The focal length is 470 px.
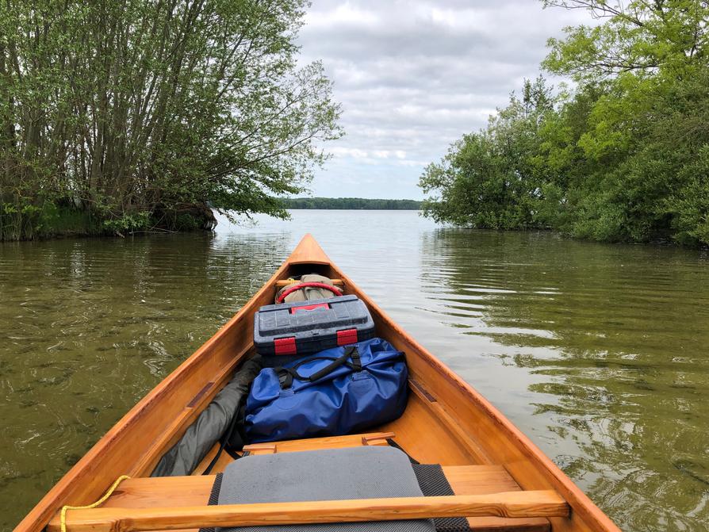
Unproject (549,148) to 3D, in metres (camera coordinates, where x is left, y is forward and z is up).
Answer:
(-9.79, 23.58, 5.90)

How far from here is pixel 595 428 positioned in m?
2.84

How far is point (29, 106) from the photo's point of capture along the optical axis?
10.5 m

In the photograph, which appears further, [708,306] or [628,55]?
[628,55]

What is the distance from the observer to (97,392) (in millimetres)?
3297

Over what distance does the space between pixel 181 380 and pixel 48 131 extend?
12506mm

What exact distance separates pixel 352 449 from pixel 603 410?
6.81 ft

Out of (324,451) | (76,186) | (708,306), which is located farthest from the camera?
(76,186)

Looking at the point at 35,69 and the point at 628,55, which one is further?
the point at 628,55

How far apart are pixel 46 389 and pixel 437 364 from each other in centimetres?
274

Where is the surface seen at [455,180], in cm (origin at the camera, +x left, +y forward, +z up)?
(-599, 2775, 507)

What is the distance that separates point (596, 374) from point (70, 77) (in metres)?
12.7

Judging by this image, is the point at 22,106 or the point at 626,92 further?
the point at 626,92

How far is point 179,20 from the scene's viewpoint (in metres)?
13.5

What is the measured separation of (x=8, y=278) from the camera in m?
7.46

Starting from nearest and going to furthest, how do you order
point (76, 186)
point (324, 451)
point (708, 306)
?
1. point (324, 451)
2. point (708, 306)
3. point (76, 186)

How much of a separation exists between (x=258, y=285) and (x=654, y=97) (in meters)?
17.4

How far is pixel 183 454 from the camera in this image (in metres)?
2.18

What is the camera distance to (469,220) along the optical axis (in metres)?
28.8

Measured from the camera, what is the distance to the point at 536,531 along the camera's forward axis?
1.49 meters

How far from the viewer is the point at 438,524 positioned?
1.46 metres

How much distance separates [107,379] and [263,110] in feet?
44.0

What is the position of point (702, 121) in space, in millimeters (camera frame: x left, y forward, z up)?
(-10252, 13820, 4255)
